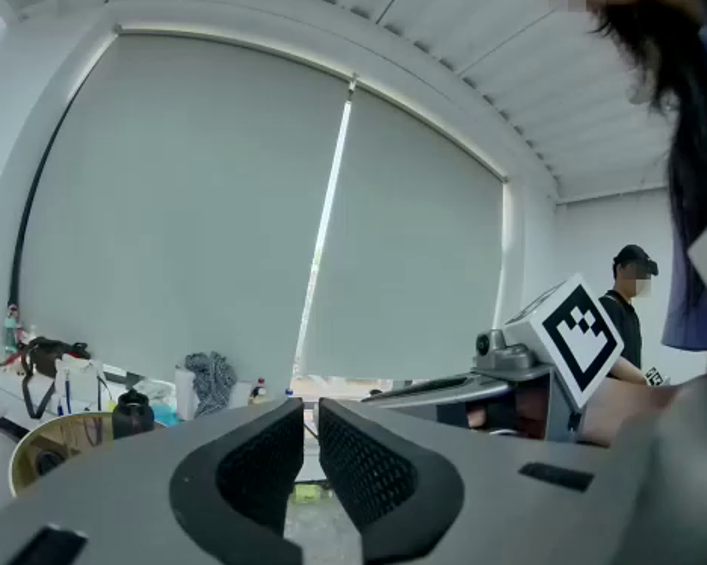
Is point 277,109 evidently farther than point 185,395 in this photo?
Yes

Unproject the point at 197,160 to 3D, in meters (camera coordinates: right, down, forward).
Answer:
(-0.763, -0.628, 0.901)

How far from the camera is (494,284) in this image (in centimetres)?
190.2

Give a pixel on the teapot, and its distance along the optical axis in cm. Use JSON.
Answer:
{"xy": [133, 416], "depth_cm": 40.8}

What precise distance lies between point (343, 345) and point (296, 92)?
1.542 meters

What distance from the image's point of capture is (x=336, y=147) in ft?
4.051

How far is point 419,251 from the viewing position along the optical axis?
1495 millimetres

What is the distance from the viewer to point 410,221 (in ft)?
4.806

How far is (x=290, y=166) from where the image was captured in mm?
1114

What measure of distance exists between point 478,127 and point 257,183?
5.951ft

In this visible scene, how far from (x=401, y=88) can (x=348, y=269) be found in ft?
4.558

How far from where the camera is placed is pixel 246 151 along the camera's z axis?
1011 mm

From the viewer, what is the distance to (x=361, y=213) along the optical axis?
130.7 centimetres

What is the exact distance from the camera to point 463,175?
5.673ft

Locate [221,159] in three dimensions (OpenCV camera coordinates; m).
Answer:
(-0.651, -0.641, 0.955)

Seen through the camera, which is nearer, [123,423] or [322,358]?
[123,423]

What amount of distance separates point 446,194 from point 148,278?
6.395ft

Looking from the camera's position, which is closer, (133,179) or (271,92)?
(133,179)
